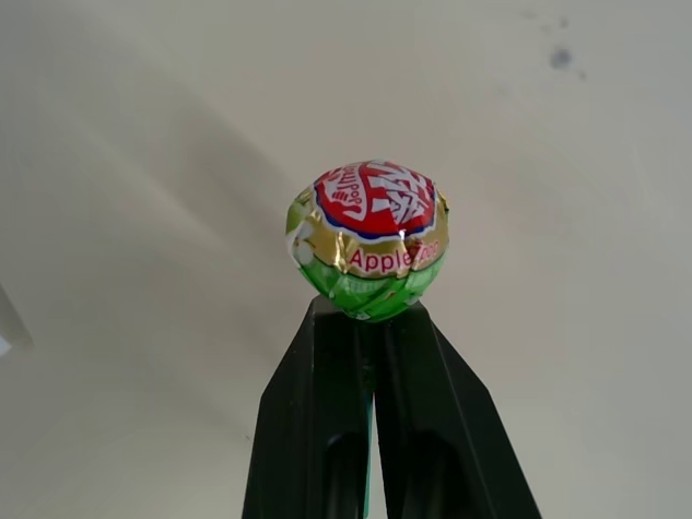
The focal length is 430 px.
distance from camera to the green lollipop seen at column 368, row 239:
6.7 cm
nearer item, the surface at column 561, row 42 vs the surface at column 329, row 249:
The surface at column 329, row 249
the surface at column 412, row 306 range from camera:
7.8 cm
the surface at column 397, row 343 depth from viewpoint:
7.1 cm
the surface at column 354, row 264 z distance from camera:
6.7 cm
